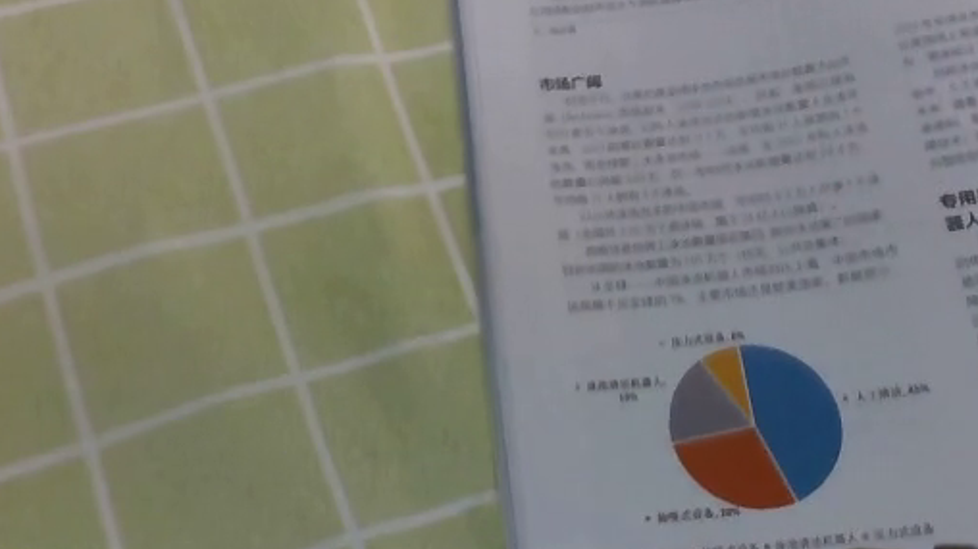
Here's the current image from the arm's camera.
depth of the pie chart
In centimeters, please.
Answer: approx. 30.5 centimeters
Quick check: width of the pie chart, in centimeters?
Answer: approx. 4.6 centimeters
